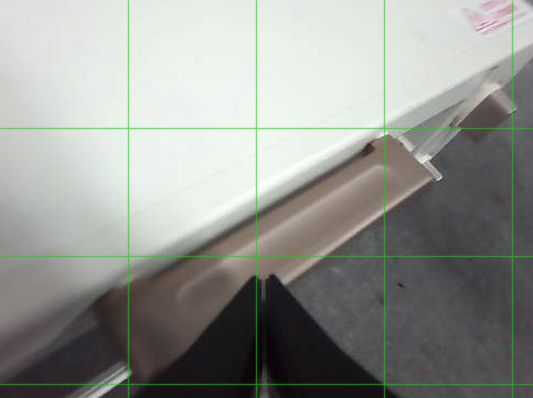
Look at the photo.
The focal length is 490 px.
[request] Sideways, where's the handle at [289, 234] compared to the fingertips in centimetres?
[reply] Probably 0.8 cm to the right.
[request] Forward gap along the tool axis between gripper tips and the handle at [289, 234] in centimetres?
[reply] It's 4.5 cm.
